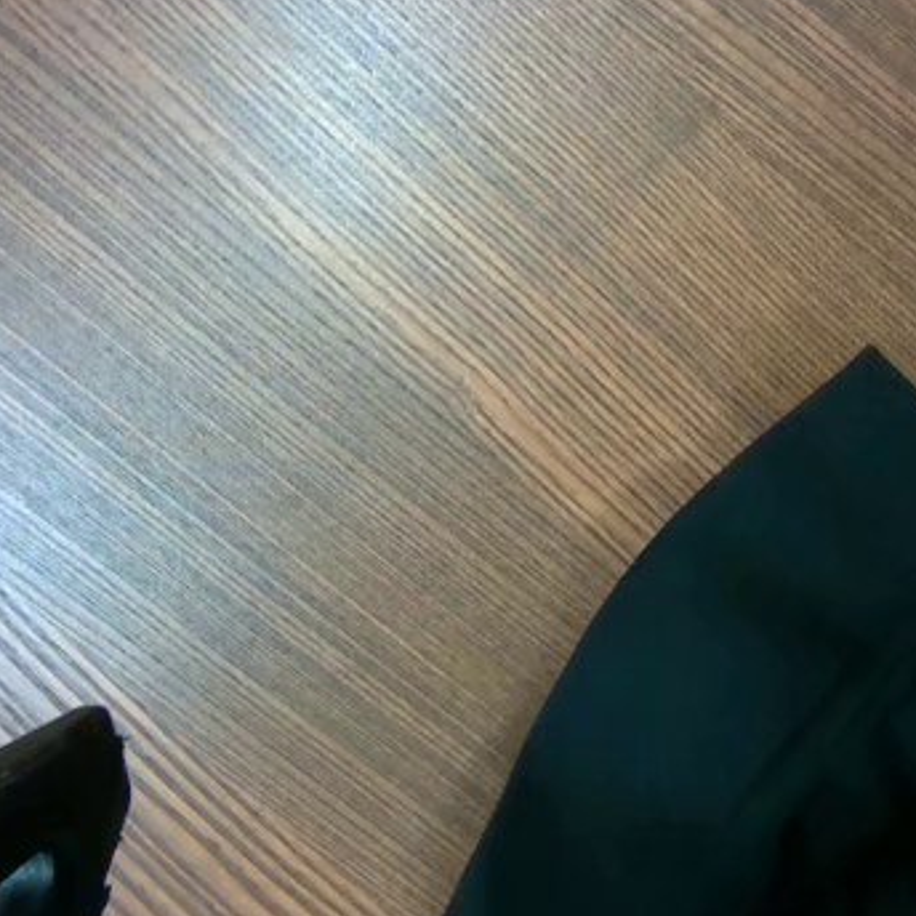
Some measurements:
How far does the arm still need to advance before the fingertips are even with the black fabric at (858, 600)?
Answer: 11.1cm.
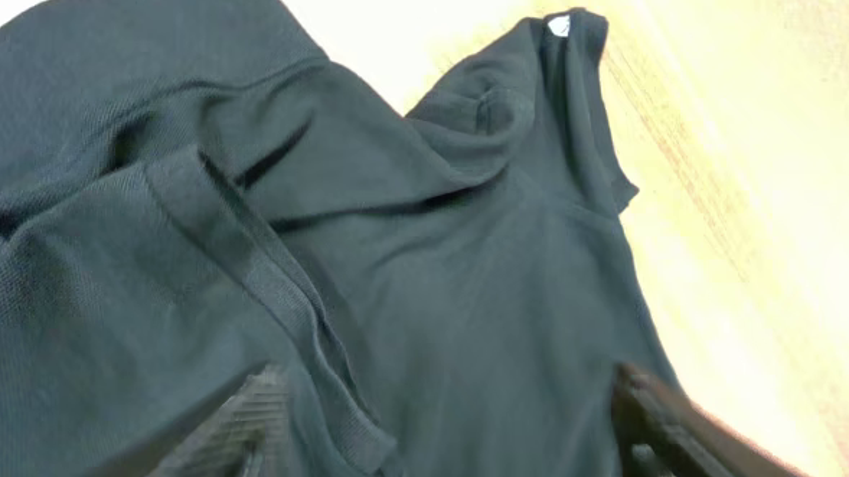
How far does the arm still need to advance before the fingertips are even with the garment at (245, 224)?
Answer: 7.5cm.
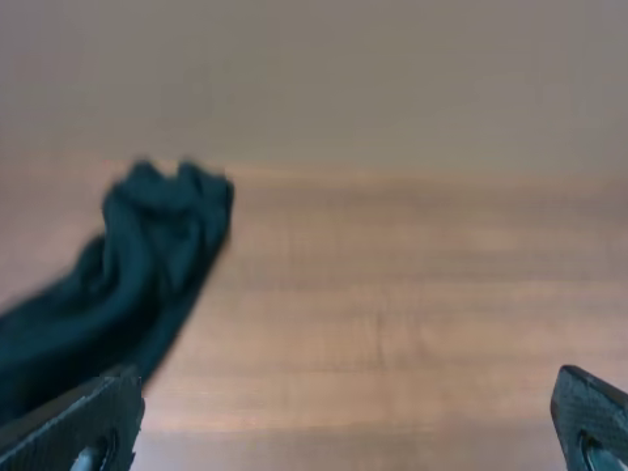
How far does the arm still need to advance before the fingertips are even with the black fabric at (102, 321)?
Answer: 16.9cm.
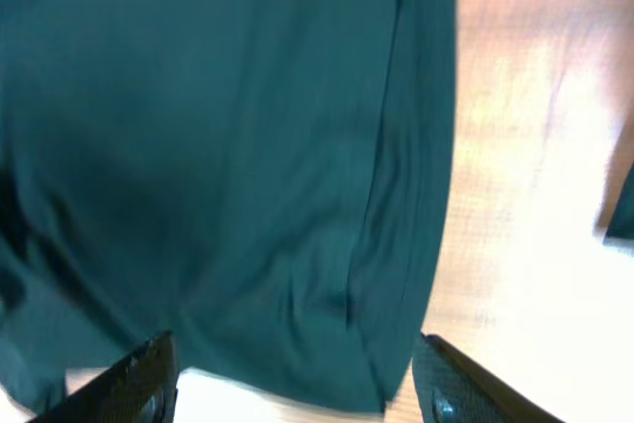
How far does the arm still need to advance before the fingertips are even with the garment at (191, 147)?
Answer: 21.2cm.
